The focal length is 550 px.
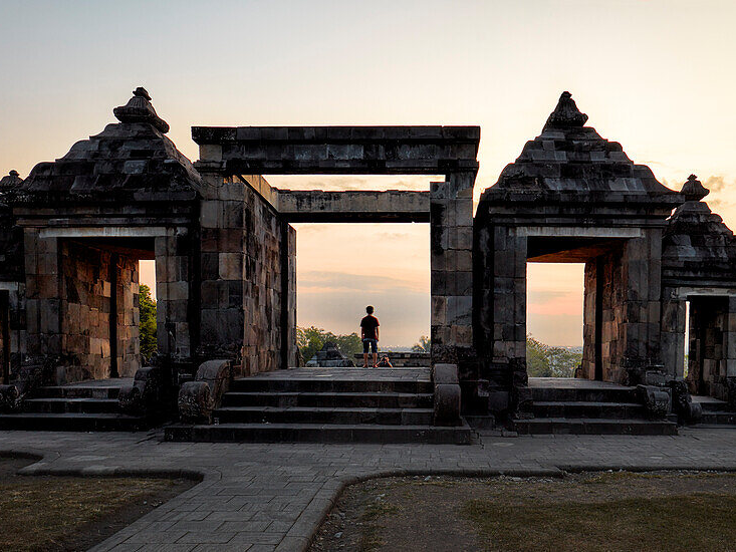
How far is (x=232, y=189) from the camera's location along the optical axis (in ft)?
37.5

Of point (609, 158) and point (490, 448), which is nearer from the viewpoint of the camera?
point (490, 448)

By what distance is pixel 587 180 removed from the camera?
11172 millimetres

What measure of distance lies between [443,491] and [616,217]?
23.9 feet

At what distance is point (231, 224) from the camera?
1143cm

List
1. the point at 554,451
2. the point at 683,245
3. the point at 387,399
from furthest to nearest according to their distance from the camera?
the point at 683,245
the point at 387,399
the point at 554,451

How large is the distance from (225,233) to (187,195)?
1311 millimetres

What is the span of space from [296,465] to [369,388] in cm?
313

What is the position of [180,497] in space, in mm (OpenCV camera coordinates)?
(-2002, 2399, 6251)

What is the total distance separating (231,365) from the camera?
36.4 feet

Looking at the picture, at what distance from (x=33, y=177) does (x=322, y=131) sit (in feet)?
21.5

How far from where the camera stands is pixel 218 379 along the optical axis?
10.4 meters

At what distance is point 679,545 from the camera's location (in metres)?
4.46

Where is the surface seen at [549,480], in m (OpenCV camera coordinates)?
(2.35, 2.63, 6.85)

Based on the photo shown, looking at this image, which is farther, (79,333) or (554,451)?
(79,333)

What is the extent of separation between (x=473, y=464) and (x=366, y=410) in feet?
9.02

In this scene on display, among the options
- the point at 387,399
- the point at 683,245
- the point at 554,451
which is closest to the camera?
the point at 554,451

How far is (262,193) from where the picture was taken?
42.5 feet

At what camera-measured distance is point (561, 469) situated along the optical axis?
23.7 ft

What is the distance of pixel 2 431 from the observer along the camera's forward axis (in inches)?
440

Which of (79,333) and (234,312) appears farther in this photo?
(79,333)

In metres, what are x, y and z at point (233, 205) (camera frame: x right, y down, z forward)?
(-2.64, -1.42, 11.41)

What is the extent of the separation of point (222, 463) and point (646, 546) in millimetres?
5514
